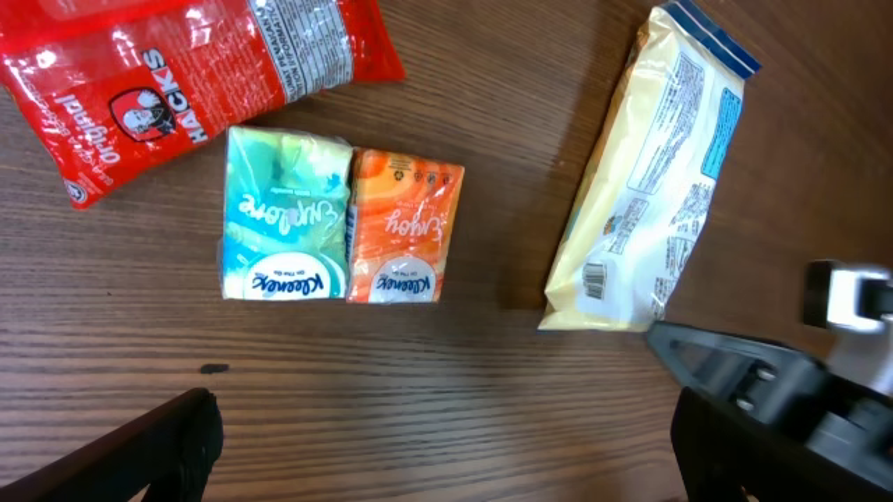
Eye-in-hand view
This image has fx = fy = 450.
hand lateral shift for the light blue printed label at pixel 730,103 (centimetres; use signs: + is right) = +19.6
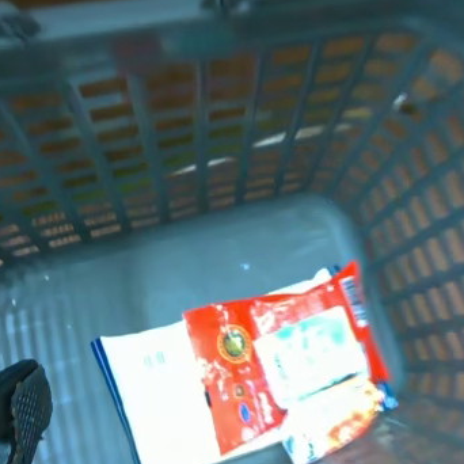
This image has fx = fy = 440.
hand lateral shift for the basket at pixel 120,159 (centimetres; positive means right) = -10.2
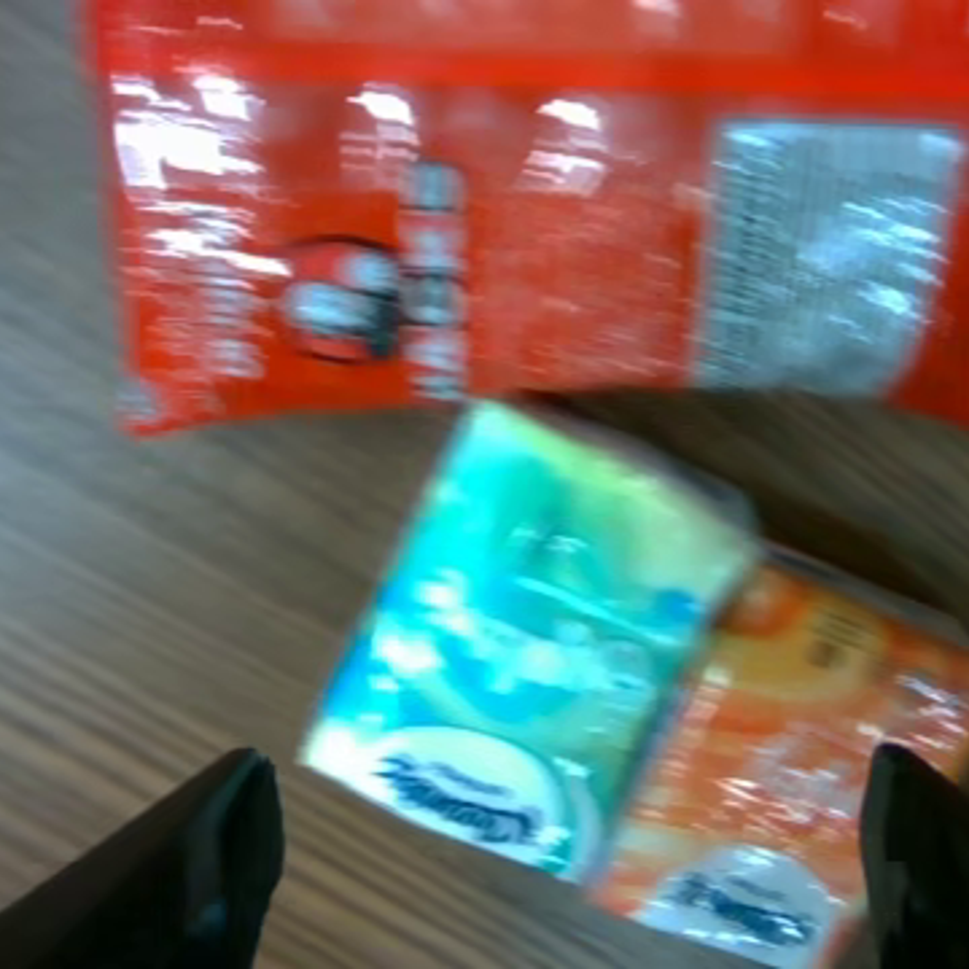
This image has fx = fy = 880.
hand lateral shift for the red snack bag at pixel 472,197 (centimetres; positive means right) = -1.2
